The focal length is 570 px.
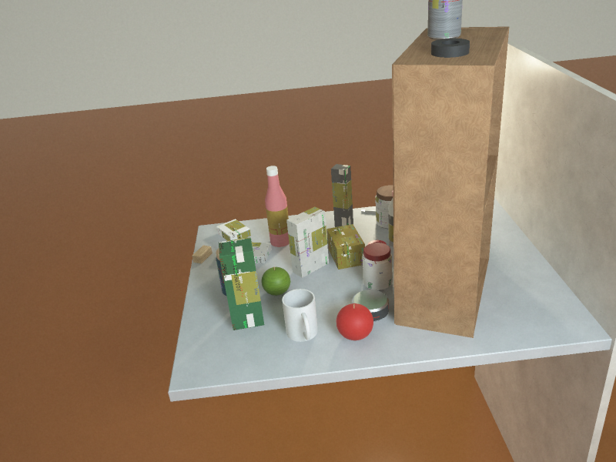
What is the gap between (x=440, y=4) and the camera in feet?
3.641

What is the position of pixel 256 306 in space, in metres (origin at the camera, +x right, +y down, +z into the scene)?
(-0.116, 0.170, 1.299)

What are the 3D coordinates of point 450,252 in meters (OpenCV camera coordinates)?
(0.285, 0.043, 1.149)

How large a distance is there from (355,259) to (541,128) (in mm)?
565

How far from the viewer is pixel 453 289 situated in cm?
118.9

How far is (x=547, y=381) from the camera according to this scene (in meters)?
1.538

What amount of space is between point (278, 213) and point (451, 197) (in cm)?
60.4

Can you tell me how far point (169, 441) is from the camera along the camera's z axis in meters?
2.059

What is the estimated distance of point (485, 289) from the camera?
1380 millimetres

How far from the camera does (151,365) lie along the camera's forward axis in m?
2.419

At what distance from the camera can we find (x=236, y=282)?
125.9 cm

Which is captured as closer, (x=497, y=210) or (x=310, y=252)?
(x=310, y=252)

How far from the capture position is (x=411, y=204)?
1.128 meters

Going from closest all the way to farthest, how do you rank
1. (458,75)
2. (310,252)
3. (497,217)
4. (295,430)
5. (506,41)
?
(458,75)
(506,41)
(310,252)
(497,217)
(295,430)

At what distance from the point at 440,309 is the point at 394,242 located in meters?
0.183

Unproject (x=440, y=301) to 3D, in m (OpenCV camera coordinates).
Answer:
(0.281, 0.150, 1.217)

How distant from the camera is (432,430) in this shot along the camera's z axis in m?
2.007

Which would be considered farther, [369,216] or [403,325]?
[369,216]

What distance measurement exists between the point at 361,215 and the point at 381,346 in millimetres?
597

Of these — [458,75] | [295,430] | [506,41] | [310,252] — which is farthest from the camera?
[295,430]

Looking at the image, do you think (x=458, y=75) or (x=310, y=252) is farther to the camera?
(x=310, y=252)

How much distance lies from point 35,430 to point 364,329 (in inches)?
62.02

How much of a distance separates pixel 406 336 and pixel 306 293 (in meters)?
0.237
